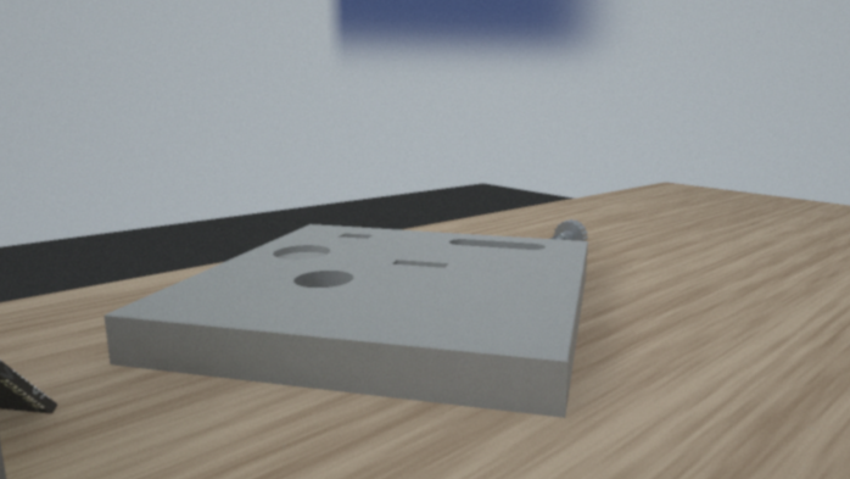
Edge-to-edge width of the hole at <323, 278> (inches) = 1.2
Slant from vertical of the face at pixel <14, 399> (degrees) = 36
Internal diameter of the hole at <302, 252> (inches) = 1.3
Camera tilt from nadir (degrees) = 76
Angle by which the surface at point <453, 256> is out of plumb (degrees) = 90
